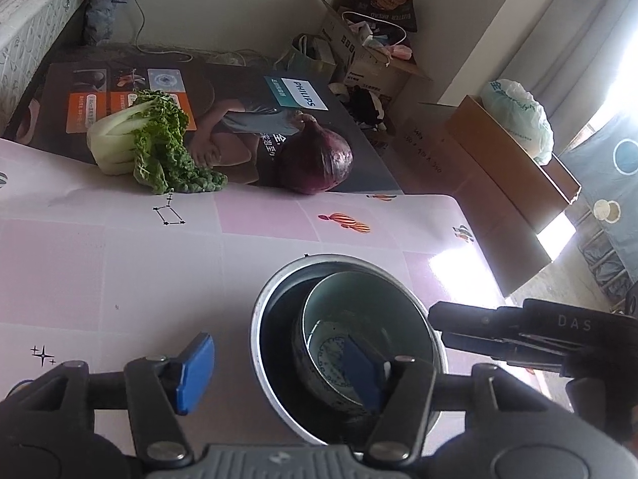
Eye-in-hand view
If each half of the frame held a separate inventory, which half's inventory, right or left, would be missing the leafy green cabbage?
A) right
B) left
A) right
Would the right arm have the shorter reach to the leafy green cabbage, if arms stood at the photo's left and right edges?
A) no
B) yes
A) no
